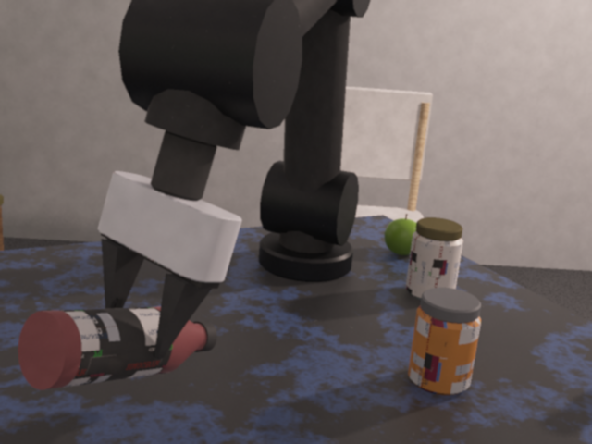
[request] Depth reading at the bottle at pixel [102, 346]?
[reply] 57.1 centimetres.
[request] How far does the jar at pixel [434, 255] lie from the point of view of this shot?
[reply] 96.7 centimetres.
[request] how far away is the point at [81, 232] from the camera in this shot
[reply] 315.8 centimetres.
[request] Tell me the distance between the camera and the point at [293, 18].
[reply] 59.7 centimetres.
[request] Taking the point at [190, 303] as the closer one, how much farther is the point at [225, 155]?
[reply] 247.9 centimetres.
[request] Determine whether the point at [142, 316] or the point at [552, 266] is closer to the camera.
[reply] The point at [142, 316].
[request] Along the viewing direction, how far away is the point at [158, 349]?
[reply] 61.0 centimetres.
